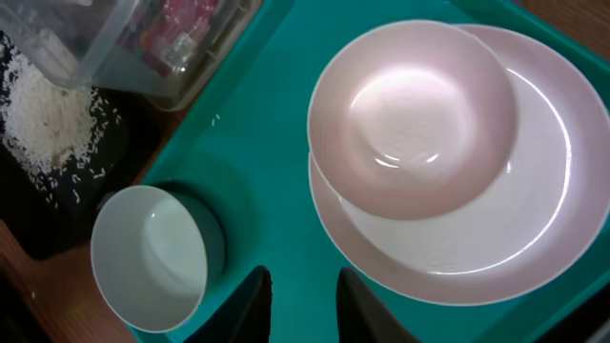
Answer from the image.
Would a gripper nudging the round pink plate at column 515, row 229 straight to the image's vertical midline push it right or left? left
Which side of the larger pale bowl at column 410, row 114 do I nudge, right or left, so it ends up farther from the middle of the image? left
